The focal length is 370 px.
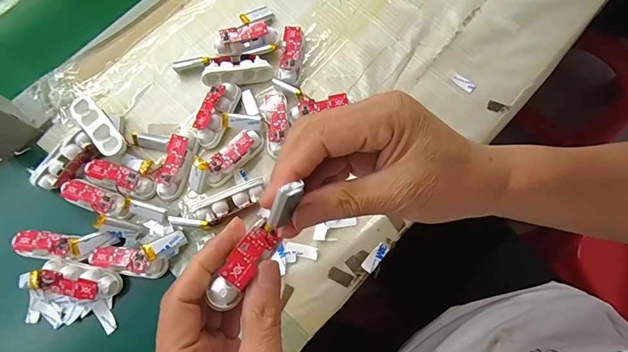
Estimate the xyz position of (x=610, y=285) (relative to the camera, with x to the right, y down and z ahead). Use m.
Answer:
(0.453, 0.167, 0.570)

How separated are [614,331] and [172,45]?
1.600 feet

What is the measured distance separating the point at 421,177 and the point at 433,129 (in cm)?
2.6

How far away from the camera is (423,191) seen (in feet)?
0.633

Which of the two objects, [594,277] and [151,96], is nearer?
[151,96]

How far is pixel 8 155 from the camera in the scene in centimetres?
33.4

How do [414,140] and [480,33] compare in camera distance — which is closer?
[414,140]

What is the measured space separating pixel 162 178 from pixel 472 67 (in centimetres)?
30.0

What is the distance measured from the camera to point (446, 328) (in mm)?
381

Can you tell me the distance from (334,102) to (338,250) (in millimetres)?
127

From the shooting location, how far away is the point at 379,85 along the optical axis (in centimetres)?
35.2

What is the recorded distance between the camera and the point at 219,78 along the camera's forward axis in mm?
339

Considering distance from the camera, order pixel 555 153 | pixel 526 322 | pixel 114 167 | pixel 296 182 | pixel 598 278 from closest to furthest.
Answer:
pixel 296 182 < pixel 555 153 < pixel 114 167 < pixel 526 322 < pixel 598 278

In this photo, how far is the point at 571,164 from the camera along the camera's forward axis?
22.6cm

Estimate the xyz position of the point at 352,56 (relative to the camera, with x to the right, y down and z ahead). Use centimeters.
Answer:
(3.7, -11.5, 35.9)

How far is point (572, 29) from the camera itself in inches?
14.43

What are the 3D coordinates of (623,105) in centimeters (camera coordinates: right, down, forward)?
(69.9, -15.9, 84.5)

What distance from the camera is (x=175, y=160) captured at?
31.4cm

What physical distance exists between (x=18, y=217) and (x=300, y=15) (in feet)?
1.046

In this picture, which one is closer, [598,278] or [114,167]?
[114,167]

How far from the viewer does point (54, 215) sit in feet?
1.087

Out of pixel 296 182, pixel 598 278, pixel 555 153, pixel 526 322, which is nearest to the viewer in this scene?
pixel 296 182

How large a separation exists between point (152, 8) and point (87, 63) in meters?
0.082
